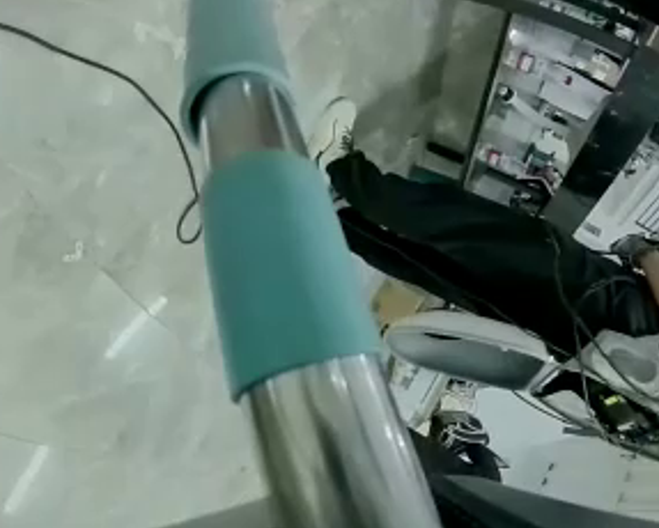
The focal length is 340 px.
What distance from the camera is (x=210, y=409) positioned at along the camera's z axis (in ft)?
3.852

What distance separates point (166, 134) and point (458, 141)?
4.821ft

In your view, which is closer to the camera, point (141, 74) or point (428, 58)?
point (141, 74)

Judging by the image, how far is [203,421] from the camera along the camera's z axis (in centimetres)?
116.5

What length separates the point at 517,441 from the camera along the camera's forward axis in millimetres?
3680

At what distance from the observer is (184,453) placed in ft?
3.737

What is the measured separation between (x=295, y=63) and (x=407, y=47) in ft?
1.852

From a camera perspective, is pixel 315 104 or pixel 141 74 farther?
pixel 315 104

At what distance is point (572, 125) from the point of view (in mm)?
1039

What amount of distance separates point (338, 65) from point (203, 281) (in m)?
0.673

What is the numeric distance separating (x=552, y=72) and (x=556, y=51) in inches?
2.69

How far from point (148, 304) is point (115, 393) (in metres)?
0.248

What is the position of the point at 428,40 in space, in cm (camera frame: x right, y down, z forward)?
(33.9, -87.2, 120.0)

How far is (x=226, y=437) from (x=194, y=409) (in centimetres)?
37.7

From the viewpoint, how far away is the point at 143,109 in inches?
22.34

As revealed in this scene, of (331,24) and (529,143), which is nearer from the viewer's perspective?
(331,24)

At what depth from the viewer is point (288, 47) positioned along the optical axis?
29.35 inches

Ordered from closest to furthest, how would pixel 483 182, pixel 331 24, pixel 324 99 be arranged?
1. pixel 331 24
2. pixel 324 99
3. pixel 483 182

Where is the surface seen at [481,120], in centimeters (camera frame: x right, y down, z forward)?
(51.8, -53.0, 113.2)

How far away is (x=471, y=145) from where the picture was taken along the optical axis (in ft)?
4.037

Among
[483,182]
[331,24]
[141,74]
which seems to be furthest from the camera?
[483,182]

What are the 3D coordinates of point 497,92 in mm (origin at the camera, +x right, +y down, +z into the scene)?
(546, -609, 1056)

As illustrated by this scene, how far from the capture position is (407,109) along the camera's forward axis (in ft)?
4.523
